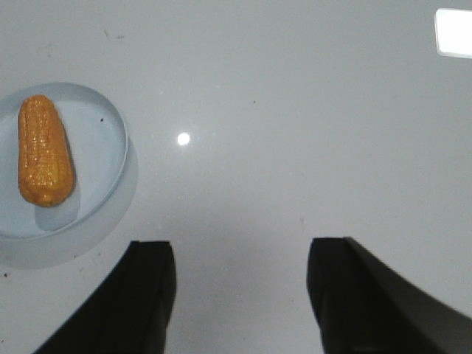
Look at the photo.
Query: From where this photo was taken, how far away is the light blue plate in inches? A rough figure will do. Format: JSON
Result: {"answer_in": 16}
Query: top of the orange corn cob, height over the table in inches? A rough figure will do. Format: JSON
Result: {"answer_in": 2}
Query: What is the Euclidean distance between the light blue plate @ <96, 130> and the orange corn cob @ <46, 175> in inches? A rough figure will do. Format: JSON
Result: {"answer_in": 3}
